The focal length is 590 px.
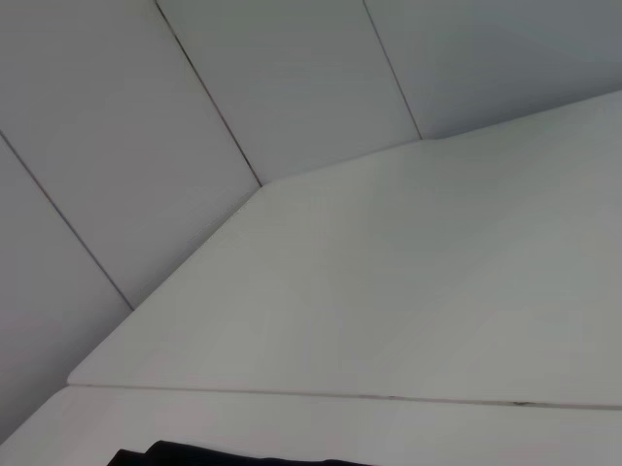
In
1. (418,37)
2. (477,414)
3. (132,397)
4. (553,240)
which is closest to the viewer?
(477,414)

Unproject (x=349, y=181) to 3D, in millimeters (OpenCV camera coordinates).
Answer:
(58, -95, 1042)

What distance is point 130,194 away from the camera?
1049 mm

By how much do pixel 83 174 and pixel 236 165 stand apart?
0.333m

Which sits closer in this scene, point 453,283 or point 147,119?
point 453,283

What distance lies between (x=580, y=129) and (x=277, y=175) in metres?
0.630

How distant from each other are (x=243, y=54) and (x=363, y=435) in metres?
0.808

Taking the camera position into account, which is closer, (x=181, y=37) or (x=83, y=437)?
(x=83, y=437)

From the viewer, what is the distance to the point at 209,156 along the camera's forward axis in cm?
118.0

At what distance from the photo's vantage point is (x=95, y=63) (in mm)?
1010

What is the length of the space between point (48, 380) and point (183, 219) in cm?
36.5

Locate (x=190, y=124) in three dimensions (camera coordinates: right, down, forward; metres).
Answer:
(-0.244, -0.214, 1.150)

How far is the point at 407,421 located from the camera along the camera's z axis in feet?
1.555

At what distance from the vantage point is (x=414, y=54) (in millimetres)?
949

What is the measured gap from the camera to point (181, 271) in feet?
3.489

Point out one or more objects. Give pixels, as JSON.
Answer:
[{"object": "shirt", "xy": [224, 454]}]

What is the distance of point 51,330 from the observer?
3.060 feet

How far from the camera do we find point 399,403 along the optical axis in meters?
0.496
